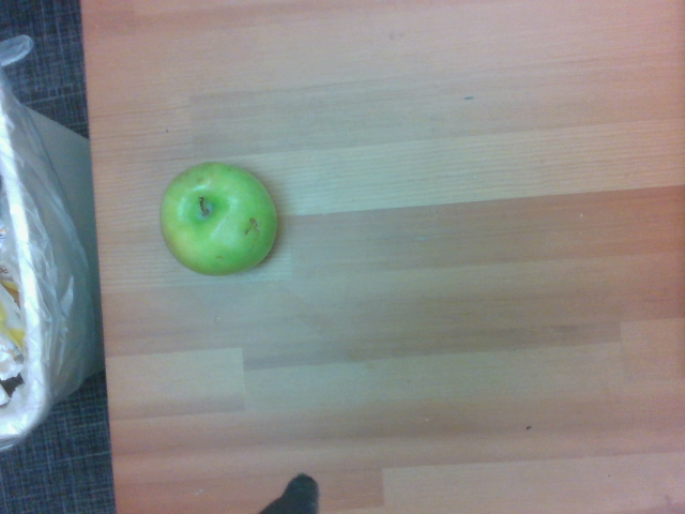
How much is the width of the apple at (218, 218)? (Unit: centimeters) I'd estimate 6.5 cm.
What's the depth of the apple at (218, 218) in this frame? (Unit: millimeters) It's roughly 361 mm from the lens.
